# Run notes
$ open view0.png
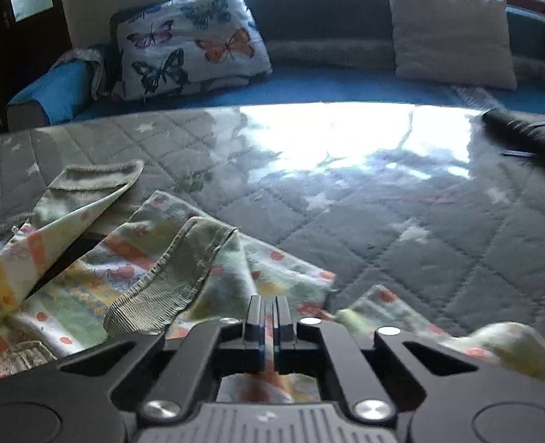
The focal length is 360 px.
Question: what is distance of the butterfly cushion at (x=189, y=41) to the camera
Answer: Looks like 136.2 cm.

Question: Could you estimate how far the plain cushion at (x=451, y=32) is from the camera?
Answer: Approximately 132.9 cm.

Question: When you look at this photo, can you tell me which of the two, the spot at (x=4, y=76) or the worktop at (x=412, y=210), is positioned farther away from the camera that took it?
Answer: Farther: the spot at (x=4, y=76)

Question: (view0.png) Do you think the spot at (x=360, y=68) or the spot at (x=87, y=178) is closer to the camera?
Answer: That's the spot at (x=87, y=178).

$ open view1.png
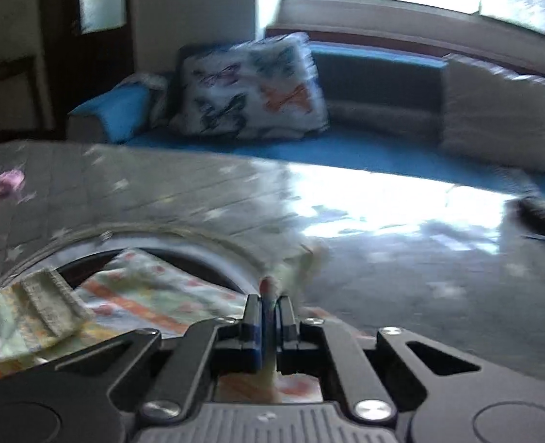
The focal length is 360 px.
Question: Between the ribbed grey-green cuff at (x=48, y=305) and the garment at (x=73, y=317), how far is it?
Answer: It's about 3.1 cm.

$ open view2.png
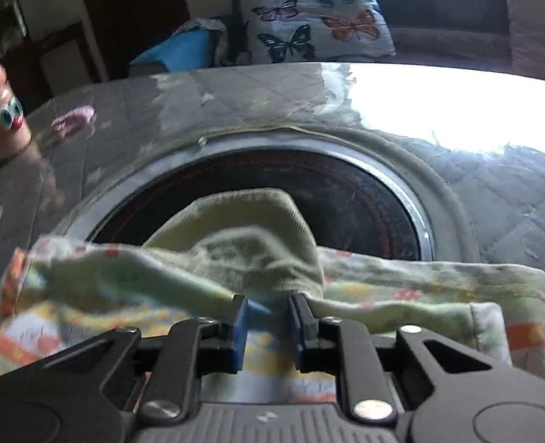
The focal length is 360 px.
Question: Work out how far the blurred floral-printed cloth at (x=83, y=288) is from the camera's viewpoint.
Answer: About 19.1 cm from the camera.

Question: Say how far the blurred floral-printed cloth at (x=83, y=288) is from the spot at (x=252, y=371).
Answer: Just about 12.1 cm.

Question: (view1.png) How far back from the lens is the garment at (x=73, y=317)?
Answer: The depth is 26.1 cm.

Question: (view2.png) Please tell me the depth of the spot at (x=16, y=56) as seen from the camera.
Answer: Depth: 220.5 cm.

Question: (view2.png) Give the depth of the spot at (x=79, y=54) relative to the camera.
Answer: Around 229.4 cm.

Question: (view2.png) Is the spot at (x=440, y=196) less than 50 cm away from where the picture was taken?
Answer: Yes

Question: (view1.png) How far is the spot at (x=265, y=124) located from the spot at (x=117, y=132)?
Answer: About 64.3 cm.

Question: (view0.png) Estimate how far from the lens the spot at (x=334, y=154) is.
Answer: I'd estimate 34.2 cm.

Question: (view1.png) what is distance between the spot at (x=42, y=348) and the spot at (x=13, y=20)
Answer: Around 300.7 cm, point to point.

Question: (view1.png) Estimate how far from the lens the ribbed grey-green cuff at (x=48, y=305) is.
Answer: That's 26.7 cm.

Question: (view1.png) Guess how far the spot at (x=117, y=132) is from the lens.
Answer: About 140.8 cm.

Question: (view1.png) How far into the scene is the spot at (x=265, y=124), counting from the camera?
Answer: It's about 152.3 cm away.

